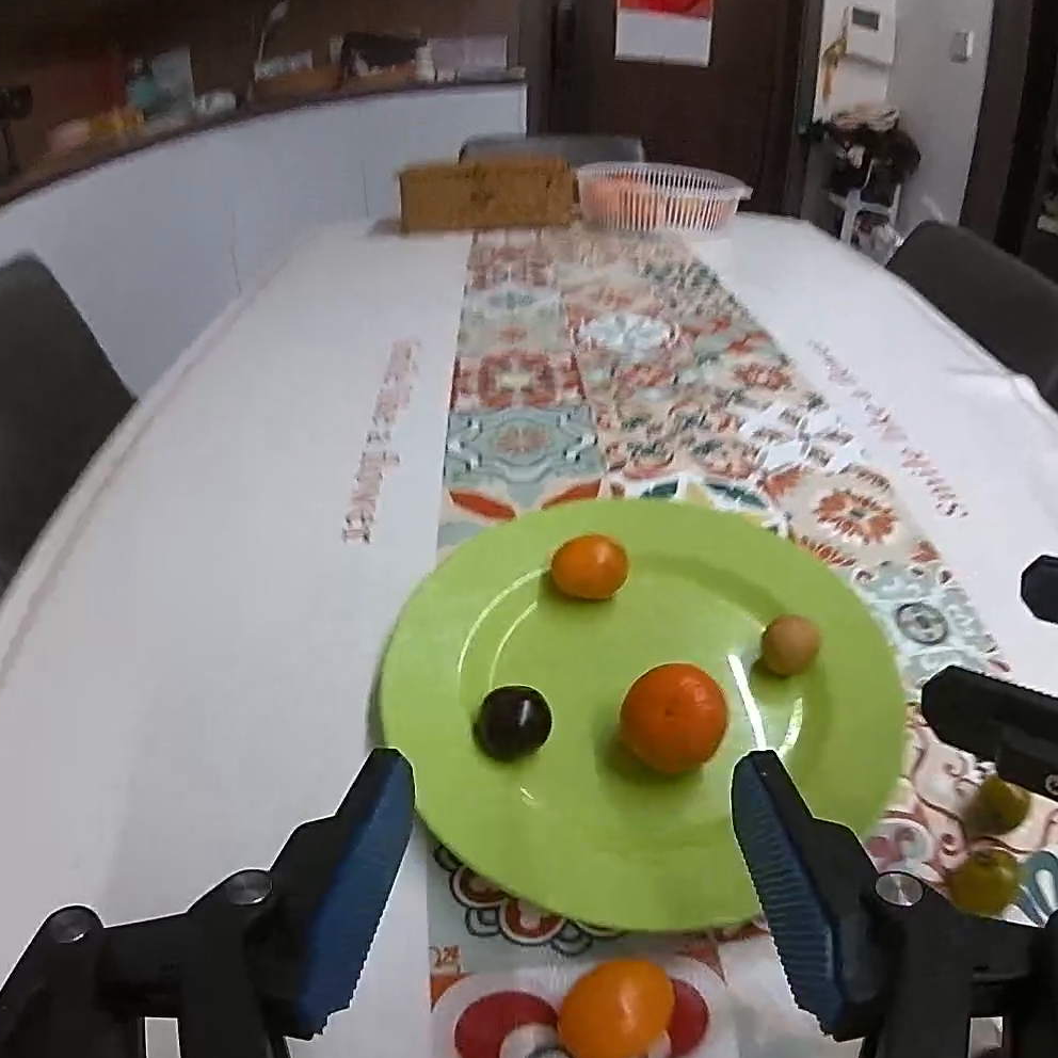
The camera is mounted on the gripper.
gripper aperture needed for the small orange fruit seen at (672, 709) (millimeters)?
Close to 40 millimeters.
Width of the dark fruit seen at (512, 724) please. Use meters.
About 0.029 meters across.
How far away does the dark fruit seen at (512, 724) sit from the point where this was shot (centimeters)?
24.0 centimeters, roughly.
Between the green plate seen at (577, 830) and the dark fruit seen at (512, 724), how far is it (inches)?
They're about 1.8 inches apart.
